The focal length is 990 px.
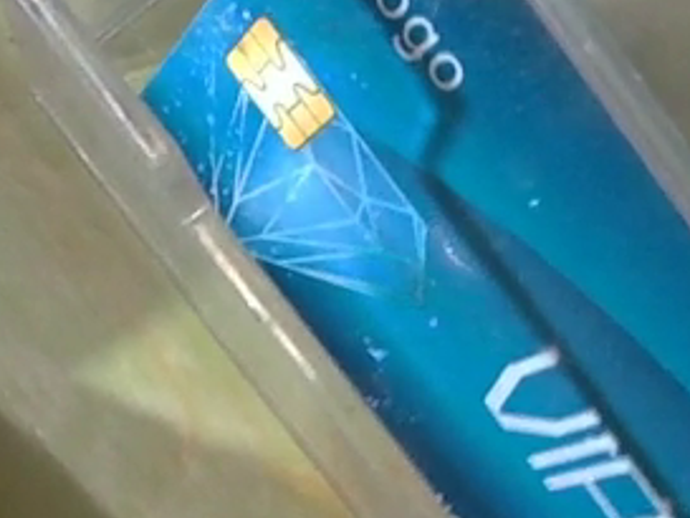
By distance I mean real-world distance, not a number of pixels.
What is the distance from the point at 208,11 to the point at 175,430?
58 millimetres

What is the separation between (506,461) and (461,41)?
3.9 cm

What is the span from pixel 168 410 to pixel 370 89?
6.1 centimetres

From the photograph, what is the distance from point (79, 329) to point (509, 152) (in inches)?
2.75

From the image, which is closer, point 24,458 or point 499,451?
point 499,451

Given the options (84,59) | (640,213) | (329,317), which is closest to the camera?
(640,213)

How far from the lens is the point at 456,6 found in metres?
0.072

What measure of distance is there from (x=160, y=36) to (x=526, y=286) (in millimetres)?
61

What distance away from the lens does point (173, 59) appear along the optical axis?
0.309ft

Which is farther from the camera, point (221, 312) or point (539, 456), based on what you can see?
point (221, 312)

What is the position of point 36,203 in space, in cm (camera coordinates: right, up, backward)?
(-3.8, 0.7, -12.3)

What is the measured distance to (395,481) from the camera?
0.404 feet

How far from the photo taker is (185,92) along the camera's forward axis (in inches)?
3.74

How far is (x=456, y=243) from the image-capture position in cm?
8.2

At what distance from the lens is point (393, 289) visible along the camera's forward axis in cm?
8.8

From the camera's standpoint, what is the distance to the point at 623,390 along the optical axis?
79mm

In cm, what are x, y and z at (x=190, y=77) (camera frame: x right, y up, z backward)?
(-1.5, 1.7, -9.4)

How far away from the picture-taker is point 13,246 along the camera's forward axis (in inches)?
4.90

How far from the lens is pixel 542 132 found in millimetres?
74

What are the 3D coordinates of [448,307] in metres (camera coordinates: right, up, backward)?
(0.009, -0.004, -0.085)

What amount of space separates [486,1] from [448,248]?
0.021m

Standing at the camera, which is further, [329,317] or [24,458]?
[24,458]

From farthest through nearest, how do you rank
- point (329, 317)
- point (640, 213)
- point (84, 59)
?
point (84, 59), point (329, 317), point (640, 213)
